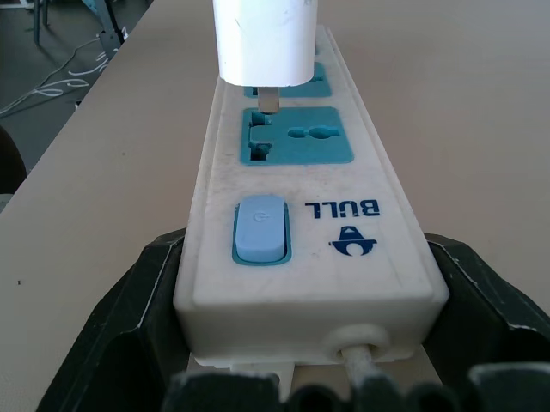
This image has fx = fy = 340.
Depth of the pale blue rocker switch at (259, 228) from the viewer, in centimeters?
7.4
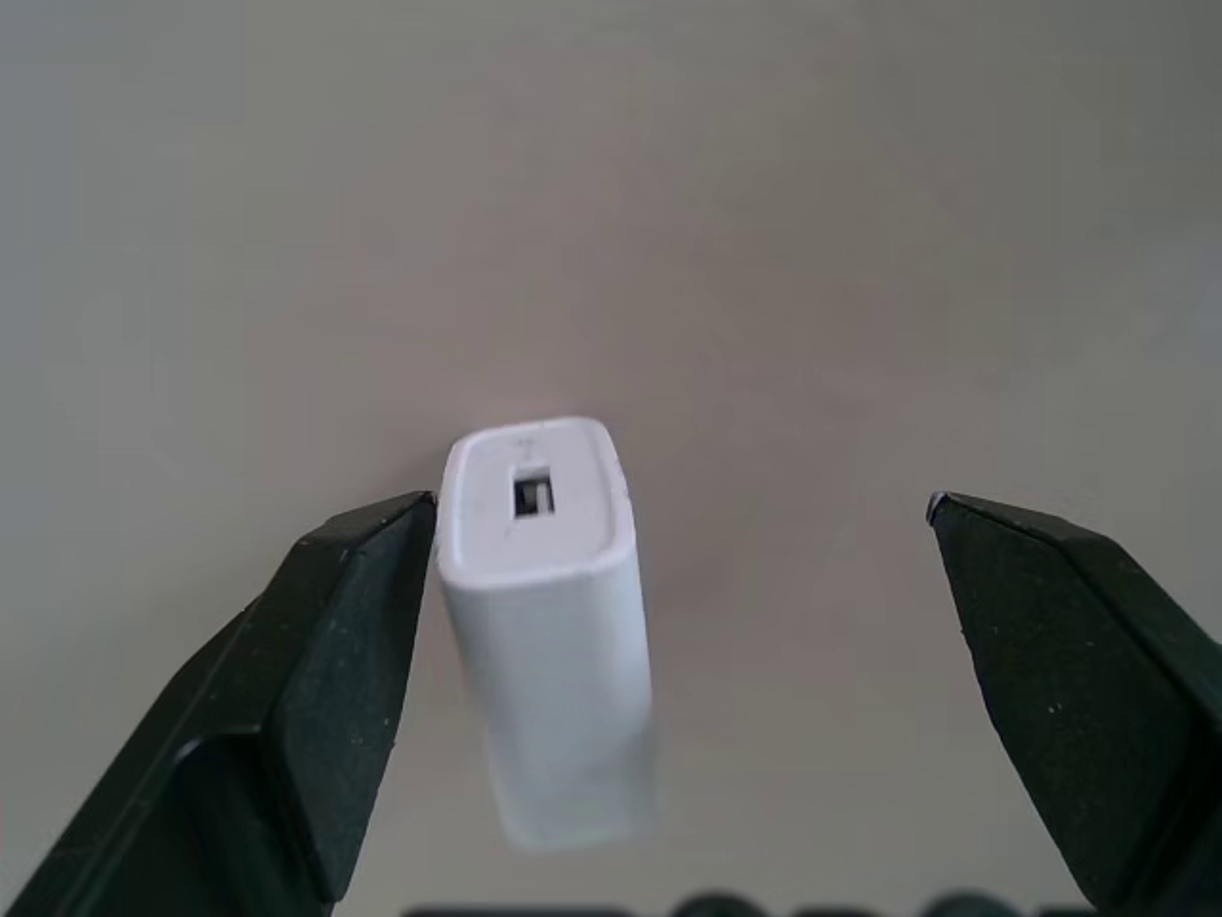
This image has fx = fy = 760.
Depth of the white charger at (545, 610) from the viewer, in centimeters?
8.8
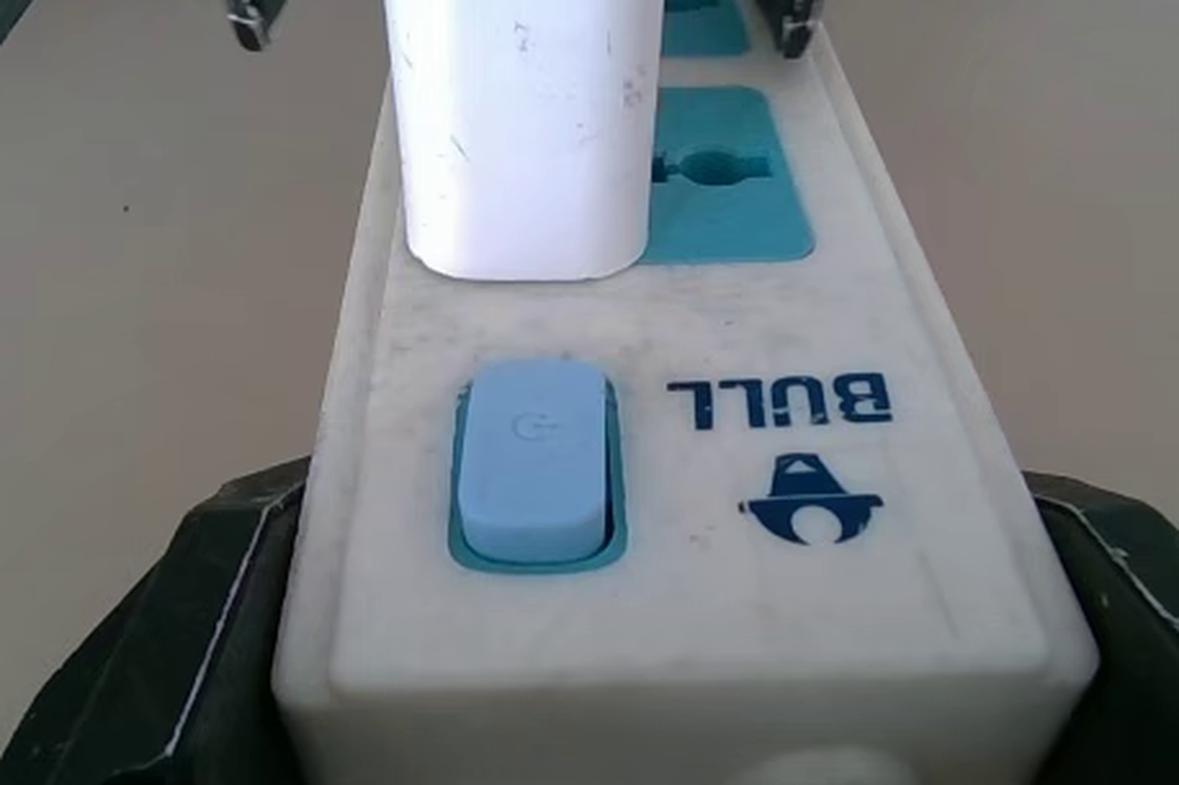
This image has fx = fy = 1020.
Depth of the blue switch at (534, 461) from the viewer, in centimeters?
7.3
